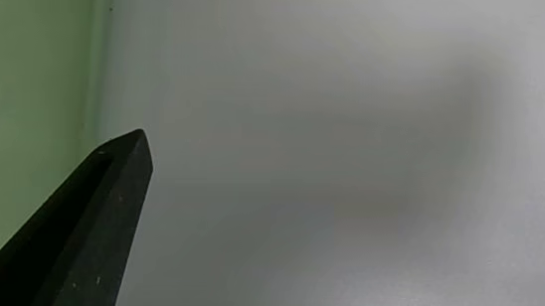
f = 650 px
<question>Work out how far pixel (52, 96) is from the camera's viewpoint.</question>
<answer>8.0 inches.</answer>
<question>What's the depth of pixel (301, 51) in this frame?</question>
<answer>8.0 inches.</answer>
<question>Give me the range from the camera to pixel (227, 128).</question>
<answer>7.9 inches.</answer>
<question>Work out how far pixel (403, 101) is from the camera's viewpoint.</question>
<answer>7.9 inches.</answer>
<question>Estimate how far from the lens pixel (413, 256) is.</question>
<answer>7.7 inches.</answer>
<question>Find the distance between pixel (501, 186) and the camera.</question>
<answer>7.7 inches.</answer>
